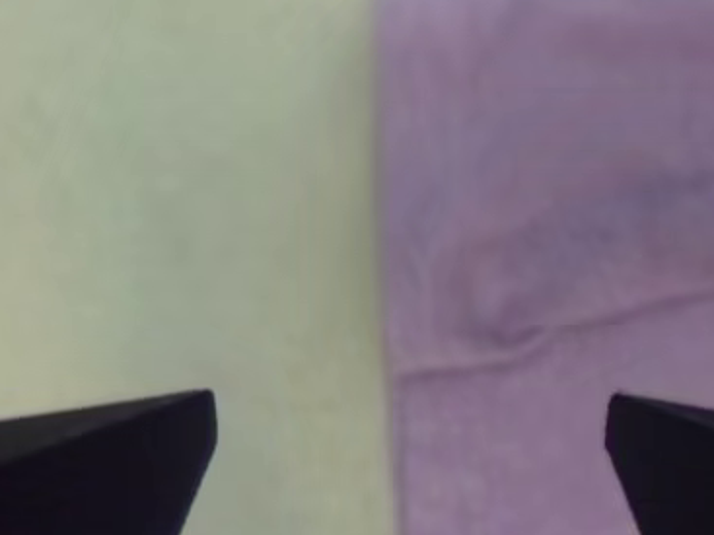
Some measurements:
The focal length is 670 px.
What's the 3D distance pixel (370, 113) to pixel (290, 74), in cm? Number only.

2.8

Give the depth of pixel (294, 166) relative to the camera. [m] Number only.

0.198

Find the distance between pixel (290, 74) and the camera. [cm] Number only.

19.6

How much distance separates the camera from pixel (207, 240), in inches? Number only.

8.0

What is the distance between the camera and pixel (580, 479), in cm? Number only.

18.7

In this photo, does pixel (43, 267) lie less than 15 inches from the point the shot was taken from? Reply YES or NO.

YES

